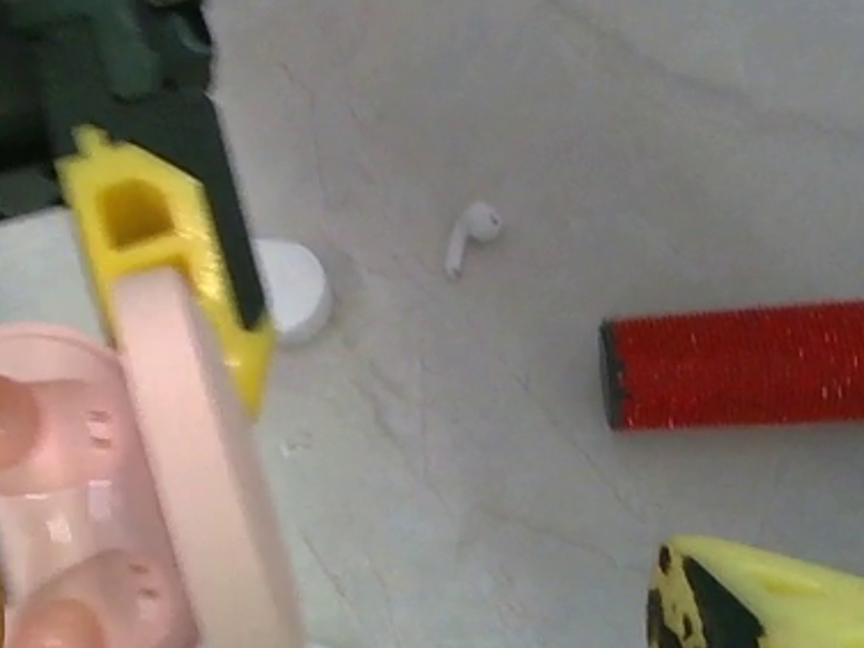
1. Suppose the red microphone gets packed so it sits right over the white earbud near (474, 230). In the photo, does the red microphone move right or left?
Left
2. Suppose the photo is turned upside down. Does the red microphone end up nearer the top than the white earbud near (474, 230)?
Yes
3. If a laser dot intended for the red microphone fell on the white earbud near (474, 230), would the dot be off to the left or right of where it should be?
Left
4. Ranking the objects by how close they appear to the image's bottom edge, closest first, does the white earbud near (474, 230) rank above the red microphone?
No
